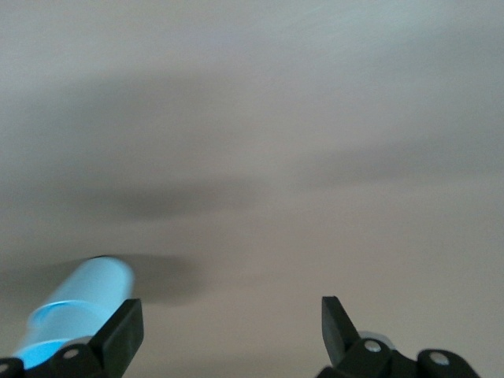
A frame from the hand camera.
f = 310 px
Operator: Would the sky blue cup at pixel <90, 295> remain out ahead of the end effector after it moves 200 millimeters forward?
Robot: no
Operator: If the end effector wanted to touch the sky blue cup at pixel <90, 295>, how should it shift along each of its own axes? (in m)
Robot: left: 0.149, down: 0.059, forward: 0.129
